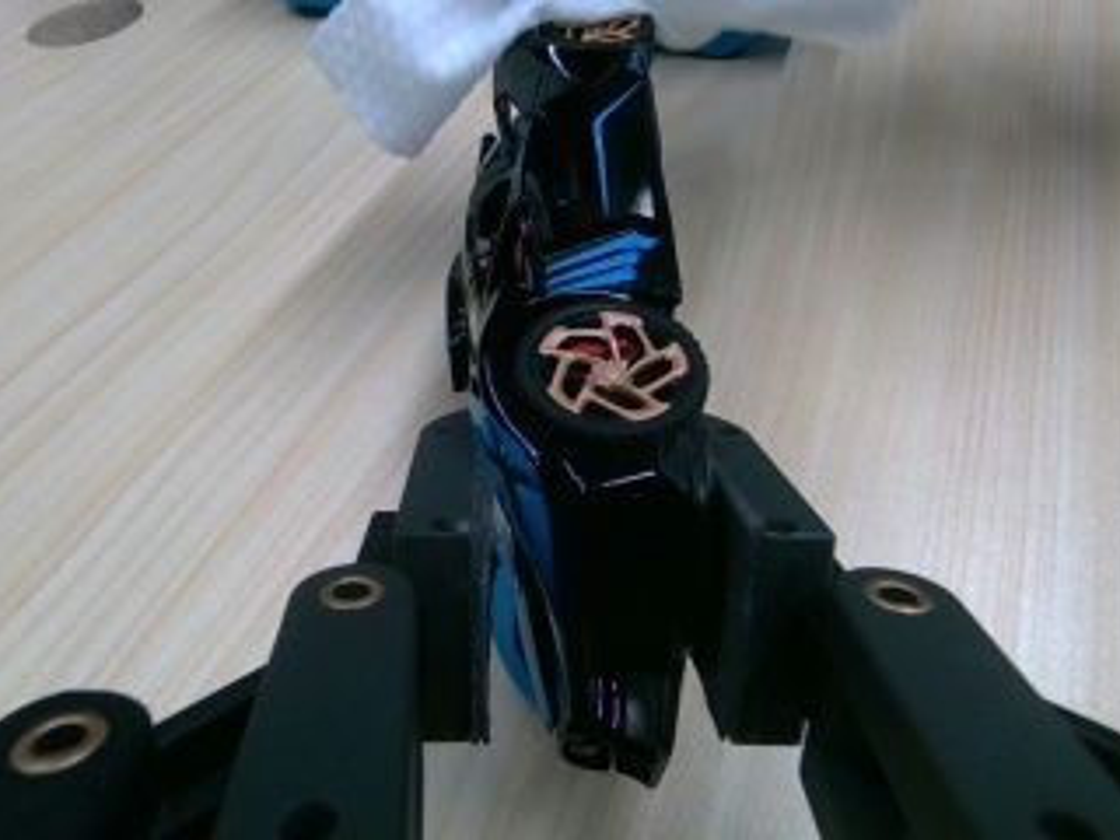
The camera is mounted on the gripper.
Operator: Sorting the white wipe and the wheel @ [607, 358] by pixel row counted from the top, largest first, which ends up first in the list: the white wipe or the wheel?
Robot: The wheel.
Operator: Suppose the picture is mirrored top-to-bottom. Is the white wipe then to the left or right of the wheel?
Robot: Left.
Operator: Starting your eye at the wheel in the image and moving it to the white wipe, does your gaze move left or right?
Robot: Left.
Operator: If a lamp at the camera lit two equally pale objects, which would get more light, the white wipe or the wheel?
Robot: The wheel.
